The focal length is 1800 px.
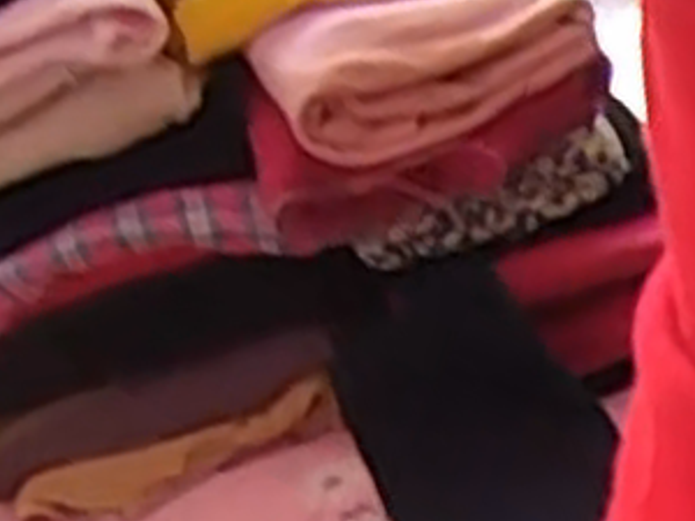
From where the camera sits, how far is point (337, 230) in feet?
3.362

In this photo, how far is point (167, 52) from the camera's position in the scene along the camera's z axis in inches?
39.79

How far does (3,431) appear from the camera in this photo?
1.043 meters

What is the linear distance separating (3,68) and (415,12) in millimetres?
221

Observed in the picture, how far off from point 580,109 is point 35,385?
34.4 centimetres

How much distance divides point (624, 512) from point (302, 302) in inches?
29.07

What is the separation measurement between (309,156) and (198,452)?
7.69 inches

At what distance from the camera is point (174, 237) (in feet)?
3.386

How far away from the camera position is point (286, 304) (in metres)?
1.041

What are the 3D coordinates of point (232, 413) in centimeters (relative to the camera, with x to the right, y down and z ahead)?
(-6.6, 9.0, 106.7)

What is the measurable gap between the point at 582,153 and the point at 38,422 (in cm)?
34.4

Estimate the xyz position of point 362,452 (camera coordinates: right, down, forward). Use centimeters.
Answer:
(0.9, 10.8, 101.2)

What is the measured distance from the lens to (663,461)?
29.5 cm

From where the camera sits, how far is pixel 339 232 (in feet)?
3.366

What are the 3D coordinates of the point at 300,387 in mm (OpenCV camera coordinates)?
(-27, 75, 1064)

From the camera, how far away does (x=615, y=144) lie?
103.7 cm

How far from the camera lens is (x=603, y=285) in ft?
3.259

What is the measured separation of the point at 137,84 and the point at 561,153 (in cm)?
24.2
